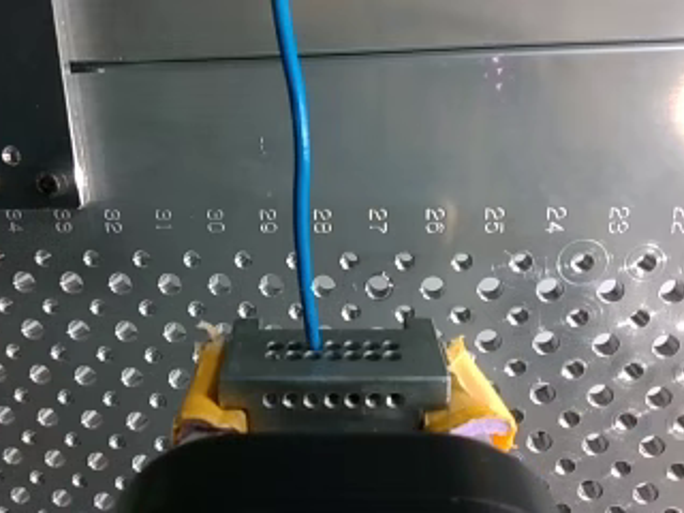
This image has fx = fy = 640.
Prompt: How much distance separates the camera from the spot at pixel x=383, y=321?
Response: That's 0.239 m.

Prompt: Find the depth of the spot at pixel x=556, y=469.
Response: Looks like 0.247 m.

Prompt: How far is the spot at pixel x=63, y=244 from where the picture was taken?
Response: Approximately 0.245 m.

Prompt: How far is it from the spot at pixel x=383, y=321 over to the spot at pixel x=439, y=97?
Response: Somewhere around 0.082 m.

Prompt: Depth of the spot at pixel x=340, y=26 from the viewer?
Response: I'd say 0.213 m.

